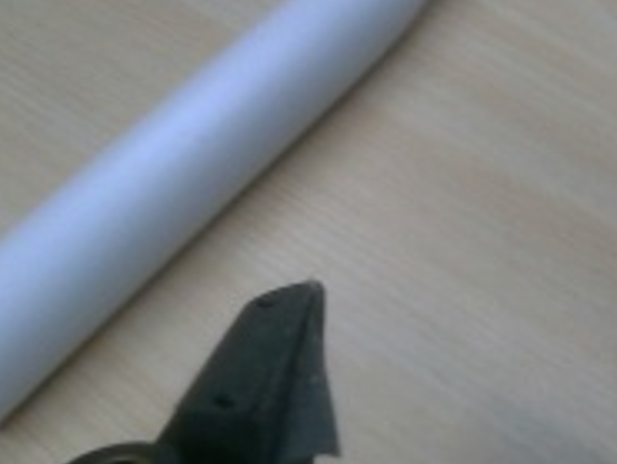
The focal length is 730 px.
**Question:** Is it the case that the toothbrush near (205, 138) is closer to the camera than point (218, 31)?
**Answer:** yes

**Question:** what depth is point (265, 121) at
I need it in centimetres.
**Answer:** The camera is 16.5 centimetres from point (265, 121).

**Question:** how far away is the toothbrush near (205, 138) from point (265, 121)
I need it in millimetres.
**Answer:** About 14 millimetres apart.

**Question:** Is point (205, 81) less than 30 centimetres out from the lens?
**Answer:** yes

